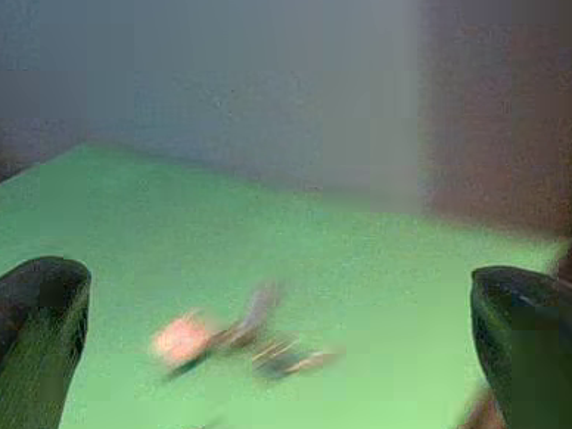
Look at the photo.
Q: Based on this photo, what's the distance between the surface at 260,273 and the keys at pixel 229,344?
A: 9.4 cm
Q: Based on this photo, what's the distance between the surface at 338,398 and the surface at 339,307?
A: 9.3 cm
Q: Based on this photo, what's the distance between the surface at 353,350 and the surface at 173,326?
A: 13.5 cm
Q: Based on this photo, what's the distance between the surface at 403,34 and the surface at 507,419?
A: 45.4 cm
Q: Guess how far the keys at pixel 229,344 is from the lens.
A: 42.5 cm
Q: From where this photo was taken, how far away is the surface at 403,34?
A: 50.5 cm
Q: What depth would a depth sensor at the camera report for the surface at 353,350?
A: 41.4 cm
